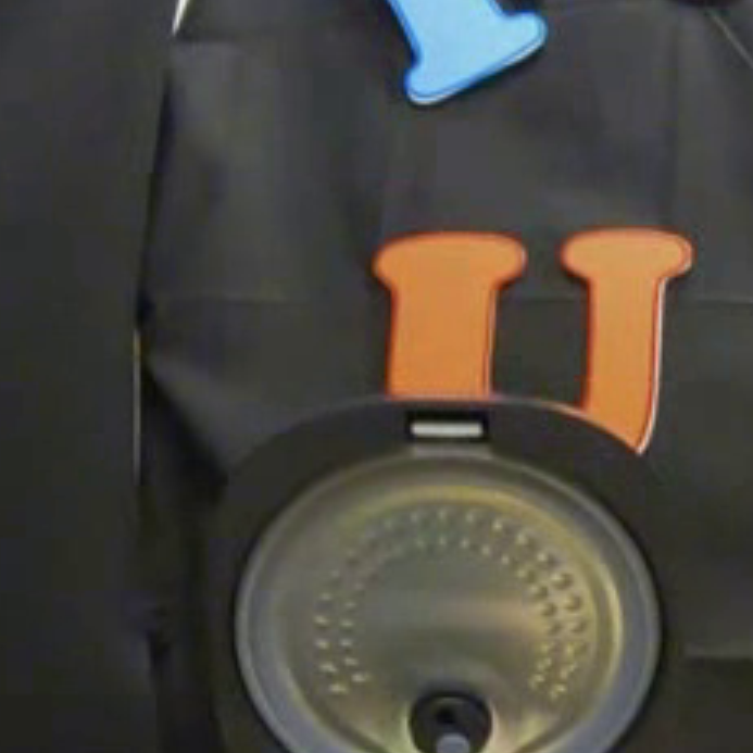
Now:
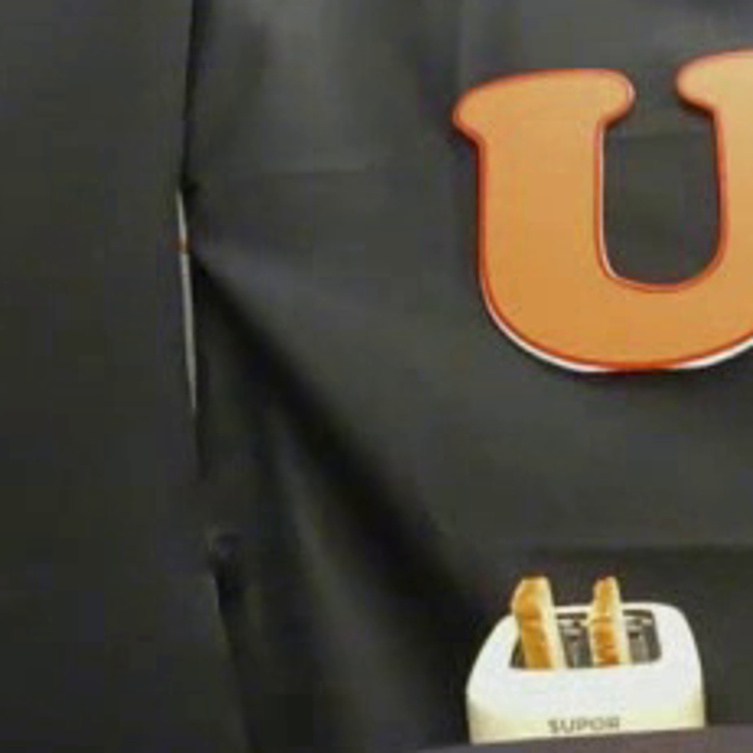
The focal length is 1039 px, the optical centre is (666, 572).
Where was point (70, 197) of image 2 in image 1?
[44, 308]
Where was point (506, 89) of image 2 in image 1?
[420, 245]
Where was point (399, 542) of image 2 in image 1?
hidden
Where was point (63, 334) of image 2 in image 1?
[32, 428]
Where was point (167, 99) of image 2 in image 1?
[130, 221]
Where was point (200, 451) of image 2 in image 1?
[137, 533]
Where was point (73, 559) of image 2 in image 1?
[29, 620]
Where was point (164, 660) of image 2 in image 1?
[97, 708]
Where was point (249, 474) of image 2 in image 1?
[178, 557]
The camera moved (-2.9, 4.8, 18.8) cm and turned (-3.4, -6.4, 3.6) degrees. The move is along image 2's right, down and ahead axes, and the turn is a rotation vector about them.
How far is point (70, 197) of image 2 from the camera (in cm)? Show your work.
Same point in image 1: (44, 308)
Lens distortion: too large to triangulate
Depth by eye ≈ 71.8 cm
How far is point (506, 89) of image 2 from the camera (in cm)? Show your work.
Same point in image 1: (420, 245)
Lens distortion: too large to triangulate
Depth by eye ≈ 78.9 cm
